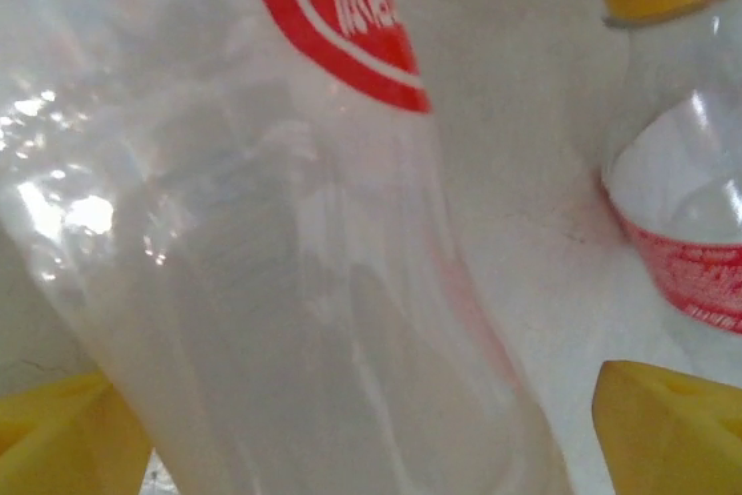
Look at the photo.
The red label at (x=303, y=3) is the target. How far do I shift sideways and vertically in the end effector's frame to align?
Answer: 14 millimetres to the left, 61 millimetres up
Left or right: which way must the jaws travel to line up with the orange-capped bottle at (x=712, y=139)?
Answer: right
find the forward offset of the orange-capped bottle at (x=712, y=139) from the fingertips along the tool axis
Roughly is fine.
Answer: 31 millimetres
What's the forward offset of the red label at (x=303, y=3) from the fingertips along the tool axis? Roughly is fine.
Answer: 37 millimetres
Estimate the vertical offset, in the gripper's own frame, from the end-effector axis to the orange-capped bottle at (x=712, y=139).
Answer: 36 millimetres up
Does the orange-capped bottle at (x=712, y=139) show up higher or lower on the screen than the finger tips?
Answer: higher
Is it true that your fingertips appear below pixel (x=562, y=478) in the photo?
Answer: no
